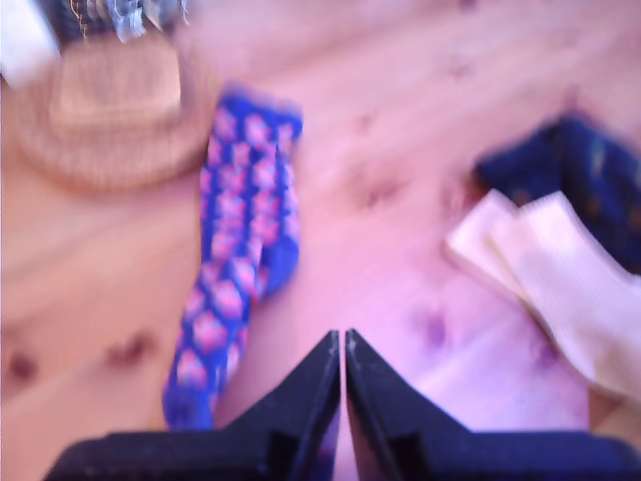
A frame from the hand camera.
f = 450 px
What is the depth value of the point at (407, 53)?
(A) 24.8 centimetres
(B) 49.2 centimetres
B
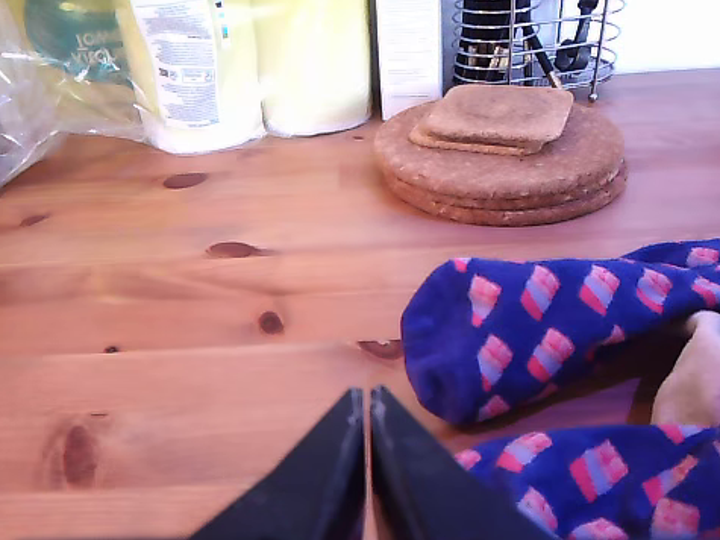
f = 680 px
What is the depth value of the point at (458, 194)?
(A) 27.3 centimetres
(B) 131.9 centimetres
(C) 78.1 centimetres
(D) 46.2 centimetres
D
